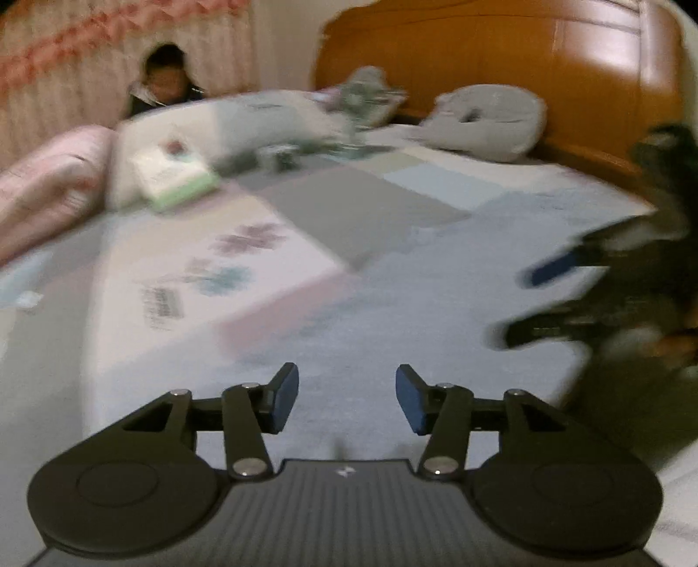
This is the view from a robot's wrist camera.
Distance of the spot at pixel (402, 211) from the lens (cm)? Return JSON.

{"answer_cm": 52.0}

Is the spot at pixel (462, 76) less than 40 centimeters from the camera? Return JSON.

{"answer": false}

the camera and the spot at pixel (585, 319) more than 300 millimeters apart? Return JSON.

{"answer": false}

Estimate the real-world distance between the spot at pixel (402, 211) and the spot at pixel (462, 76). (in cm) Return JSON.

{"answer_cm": 73.9}

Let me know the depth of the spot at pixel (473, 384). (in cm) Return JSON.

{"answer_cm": 25.1}

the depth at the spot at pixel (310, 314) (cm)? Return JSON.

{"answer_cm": 34.8}

